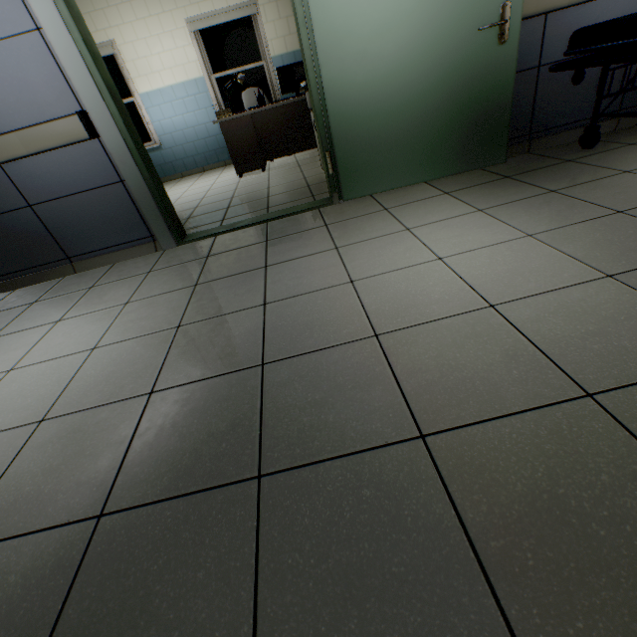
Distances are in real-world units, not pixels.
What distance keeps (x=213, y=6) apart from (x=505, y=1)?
587 centimetres

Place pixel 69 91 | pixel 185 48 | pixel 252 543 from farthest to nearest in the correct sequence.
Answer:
pixel 185 48
pixel 69 91
pixel 252 543

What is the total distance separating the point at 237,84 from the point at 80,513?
304 inches

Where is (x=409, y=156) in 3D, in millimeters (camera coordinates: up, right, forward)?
(1373, 773, 2703)

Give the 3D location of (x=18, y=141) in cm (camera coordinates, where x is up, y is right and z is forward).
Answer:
(133, -227, 241)

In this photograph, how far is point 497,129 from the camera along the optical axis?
2.61m

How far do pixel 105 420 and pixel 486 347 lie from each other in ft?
5.01

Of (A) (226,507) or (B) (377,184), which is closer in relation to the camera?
(A) (226,507)

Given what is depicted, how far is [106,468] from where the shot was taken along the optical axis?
1.11m

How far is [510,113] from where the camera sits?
2.55 m

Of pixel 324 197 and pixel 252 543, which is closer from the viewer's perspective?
pixel 252 543

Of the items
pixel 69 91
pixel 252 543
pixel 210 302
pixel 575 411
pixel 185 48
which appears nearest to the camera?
pixel 252 543

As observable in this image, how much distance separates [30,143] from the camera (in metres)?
2.42

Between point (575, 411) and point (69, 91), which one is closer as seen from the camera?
point (575, 411)

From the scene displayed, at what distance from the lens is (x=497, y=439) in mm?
888

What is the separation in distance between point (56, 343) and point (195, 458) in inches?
60.3

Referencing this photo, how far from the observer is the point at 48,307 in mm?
2494

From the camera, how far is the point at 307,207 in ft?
9.91

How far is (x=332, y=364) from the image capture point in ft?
4.17

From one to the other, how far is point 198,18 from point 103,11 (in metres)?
1.63

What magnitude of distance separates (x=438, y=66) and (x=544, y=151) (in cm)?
131

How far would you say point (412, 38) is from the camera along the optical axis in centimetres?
227

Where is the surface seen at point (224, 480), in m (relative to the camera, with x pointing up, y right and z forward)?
(-0.49, -0.29, 0.97)
